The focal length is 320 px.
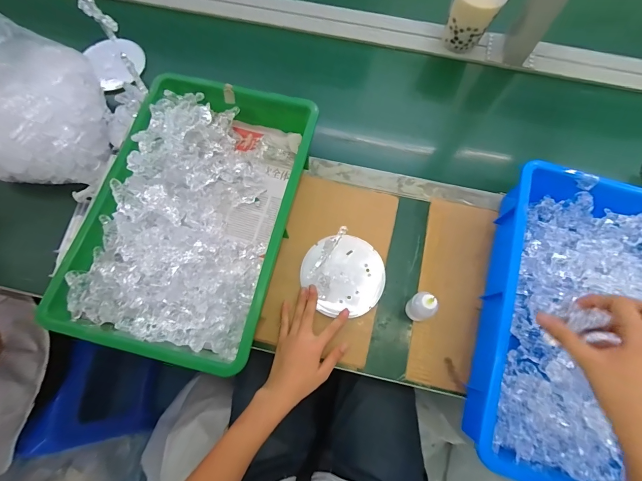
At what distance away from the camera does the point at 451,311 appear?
1.614 feet

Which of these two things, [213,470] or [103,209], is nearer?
[213,470]

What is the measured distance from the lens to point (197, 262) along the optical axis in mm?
479

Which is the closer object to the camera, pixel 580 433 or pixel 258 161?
pixel 580 433

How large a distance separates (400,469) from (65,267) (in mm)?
573

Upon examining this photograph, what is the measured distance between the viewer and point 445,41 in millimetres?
642

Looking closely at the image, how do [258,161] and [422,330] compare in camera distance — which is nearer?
[422,330]

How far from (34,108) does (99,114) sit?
85 mm

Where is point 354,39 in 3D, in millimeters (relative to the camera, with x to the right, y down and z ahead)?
(95, -576, 913)

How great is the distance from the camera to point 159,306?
0.43 meters

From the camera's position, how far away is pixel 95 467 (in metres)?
1.07

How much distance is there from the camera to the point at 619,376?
0.28 m

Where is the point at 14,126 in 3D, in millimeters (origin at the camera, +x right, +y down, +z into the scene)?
(-438, -164, 456)

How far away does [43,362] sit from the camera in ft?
2.06

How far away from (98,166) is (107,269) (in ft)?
0.66

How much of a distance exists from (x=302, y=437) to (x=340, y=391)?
4.27 inches

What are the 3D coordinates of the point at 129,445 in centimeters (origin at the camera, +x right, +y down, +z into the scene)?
(-64.9, 69.3, 107.9)

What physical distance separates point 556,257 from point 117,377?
48.88 inches

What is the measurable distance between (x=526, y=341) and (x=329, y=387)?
362mm

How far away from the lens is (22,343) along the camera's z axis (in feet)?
2.12

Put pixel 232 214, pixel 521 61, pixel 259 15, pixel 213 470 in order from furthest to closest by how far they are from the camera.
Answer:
pixel 259 15
pixel 521 61
pixel 232 214
pixel 213 470

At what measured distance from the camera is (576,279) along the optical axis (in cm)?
45.8

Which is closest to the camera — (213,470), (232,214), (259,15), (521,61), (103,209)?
(213,470)
